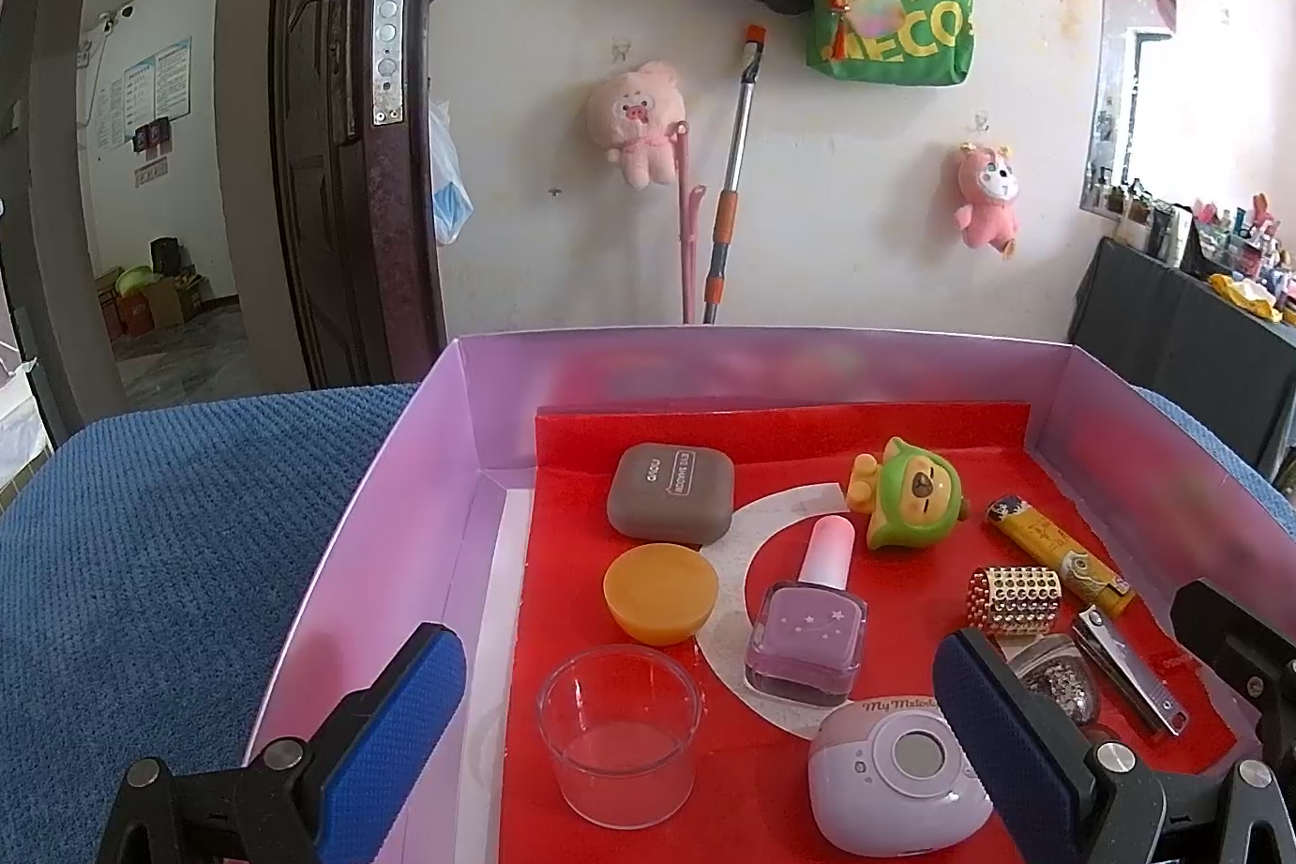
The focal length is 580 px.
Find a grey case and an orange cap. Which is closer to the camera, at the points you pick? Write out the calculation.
Grey case: pixel (670, 492), depth ~ 21.7 cm
Orange cap: pixel (660, 594), depth ~ 17.9 cm
Comparison: 17.9 < 21.7
Closer: orange cap
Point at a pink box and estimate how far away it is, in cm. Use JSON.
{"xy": [372, 526], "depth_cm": 13.7}
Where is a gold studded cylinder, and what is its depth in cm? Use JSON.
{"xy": [1015, 603], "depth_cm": 17.1}
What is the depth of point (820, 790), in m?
0.123
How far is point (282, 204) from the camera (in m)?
0.842
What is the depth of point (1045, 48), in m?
0.843
